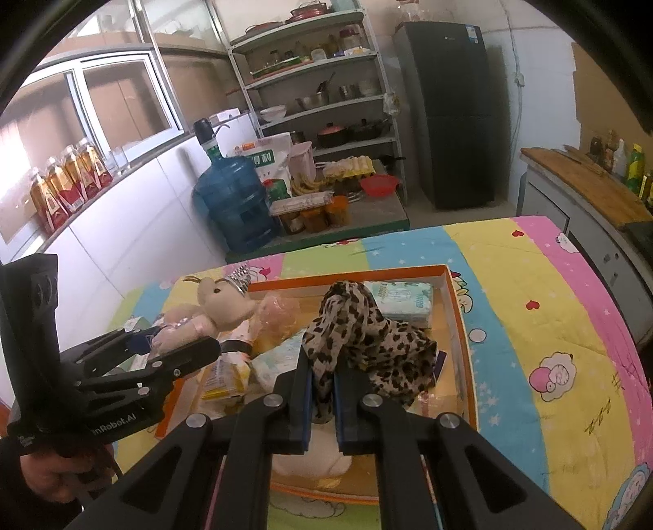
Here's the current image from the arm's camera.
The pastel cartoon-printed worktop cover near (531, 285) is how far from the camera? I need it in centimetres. I'd say 22.9cm.
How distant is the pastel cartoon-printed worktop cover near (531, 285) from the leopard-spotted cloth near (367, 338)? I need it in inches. About 10.3in.
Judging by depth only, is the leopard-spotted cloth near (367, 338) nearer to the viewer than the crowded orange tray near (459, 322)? Yes.
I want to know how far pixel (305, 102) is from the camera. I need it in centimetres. Somewhere near 152.3cm.
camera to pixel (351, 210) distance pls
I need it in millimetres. The camera is 1043mm from pixel (351, 210).
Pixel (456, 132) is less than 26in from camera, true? No.
